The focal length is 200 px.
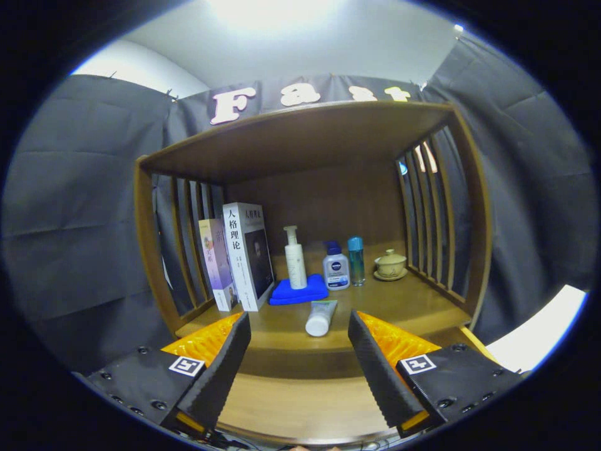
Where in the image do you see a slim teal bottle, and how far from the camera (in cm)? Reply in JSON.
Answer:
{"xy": [356, 260], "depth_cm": 47.7}

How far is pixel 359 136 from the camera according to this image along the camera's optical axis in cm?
34.9

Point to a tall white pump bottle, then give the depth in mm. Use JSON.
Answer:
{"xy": [295, 258], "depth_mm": 488}

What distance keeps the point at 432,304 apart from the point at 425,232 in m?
0.193

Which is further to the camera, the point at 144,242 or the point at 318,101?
the point at 318,101

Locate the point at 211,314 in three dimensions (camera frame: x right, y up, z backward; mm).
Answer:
(-200, -226, -389)

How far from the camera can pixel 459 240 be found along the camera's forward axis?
0.864 metres

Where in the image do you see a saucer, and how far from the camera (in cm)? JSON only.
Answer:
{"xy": [394, 278], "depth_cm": 45.5}

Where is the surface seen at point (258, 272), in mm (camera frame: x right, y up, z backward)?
(-96, -121, -448)

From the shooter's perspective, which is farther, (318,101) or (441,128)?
(318,101)

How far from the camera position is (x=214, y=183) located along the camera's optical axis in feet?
1.818

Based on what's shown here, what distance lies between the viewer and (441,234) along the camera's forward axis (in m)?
0.336

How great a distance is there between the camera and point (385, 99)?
3.519 ft

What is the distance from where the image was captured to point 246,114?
1.055 m

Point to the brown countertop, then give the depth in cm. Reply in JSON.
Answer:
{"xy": [410, 300], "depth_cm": 34.1}

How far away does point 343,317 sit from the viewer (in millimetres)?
334

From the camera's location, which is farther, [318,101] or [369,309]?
[318,101]

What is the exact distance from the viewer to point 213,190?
0.558m

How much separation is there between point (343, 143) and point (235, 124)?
0.223m

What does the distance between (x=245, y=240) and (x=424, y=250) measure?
414mm

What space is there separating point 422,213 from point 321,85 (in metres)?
1.283
